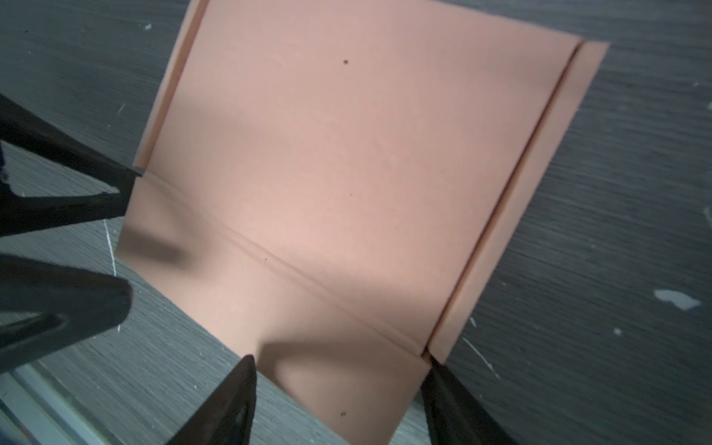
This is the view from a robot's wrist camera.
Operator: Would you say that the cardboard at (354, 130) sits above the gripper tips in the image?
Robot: Yes
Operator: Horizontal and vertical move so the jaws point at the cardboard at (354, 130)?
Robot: Right: 0.7cm; up: 7.5cm
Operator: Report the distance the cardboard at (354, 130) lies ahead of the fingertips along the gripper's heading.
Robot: Around 3.4cm
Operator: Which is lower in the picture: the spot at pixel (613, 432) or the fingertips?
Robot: The spot at pixel (613, 432)
